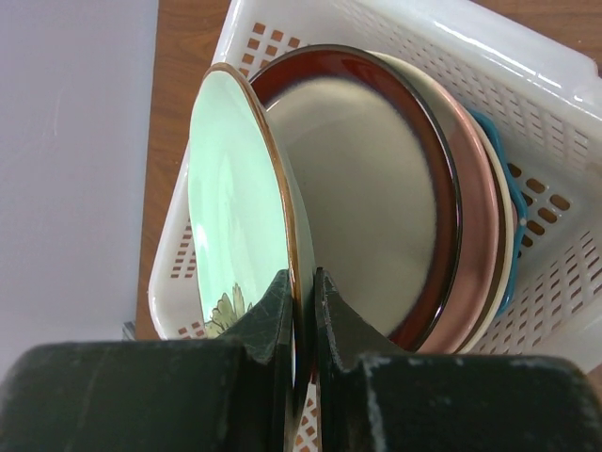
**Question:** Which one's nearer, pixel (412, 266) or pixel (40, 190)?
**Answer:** Pixel (412, 266).

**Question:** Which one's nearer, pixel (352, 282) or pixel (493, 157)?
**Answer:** Pixel (493, 157).

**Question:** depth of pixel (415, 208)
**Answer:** 0.179m.

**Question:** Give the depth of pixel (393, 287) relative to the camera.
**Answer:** 0.187m.

